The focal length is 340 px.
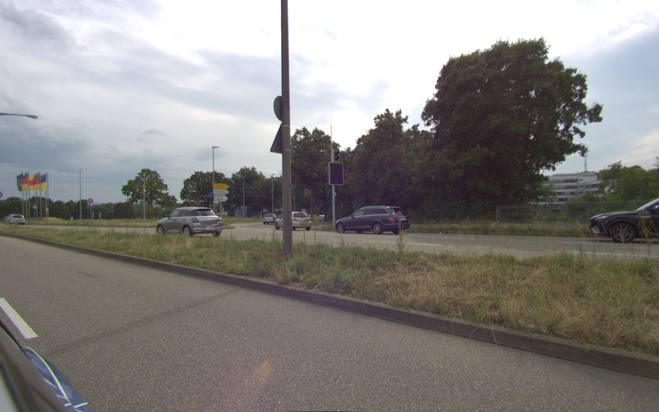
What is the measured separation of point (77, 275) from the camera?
890cm

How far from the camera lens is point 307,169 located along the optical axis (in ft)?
139

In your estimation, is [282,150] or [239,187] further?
[239,187]

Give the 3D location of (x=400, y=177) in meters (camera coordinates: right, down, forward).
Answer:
(6.05, -2.09, 27.14)

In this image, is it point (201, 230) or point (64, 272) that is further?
point (201, 230)

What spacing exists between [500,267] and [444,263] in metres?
1.40

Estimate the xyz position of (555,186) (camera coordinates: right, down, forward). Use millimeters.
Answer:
(17357, -1310, 25699)

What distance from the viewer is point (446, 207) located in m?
24.2

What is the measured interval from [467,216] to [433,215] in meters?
2.37

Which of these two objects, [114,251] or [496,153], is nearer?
[114,251]

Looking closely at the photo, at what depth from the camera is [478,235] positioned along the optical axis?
17.5 metres

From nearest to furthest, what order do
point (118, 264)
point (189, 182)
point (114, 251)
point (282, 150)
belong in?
point (282, 150), point (118, 264), point (114, 251), point (189, 182)

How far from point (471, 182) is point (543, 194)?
316 inches

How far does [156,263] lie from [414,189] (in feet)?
70.4

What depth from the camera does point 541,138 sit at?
20052mm

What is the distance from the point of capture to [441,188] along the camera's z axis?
2564 centimetres

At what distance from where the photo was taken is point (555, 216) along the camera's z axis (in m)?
19.0

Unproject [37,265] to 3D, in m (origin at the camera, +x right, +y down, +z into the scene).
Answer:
(-9.05, 1.87, 10.79)

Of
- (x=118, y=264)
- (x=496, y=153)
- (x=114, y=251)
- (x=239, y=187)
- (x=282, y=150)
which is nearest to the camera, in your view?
(x=282, y=150)

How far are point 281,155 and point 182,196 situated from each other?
6976 centimetres

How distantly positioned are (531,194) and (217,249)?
21568 mm

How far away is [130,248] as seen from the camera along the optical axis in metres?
12.5

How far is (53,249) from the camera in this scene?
15.4m
